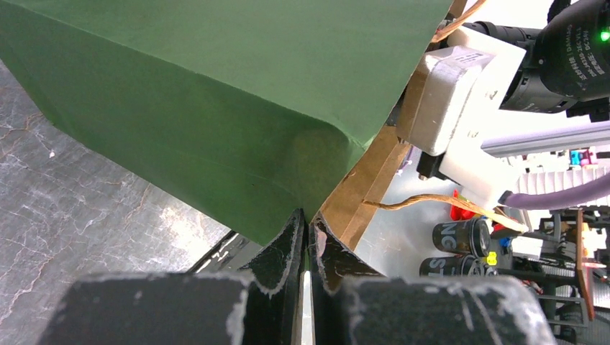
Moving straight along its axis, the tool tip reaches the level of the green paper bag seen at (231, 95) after 0.027m.
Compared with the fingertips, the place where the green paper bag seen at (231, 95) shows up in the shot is higher.
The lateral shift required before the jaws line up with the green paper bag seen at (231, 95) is 0.030m left.
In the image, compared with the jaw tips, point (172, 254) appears lower.
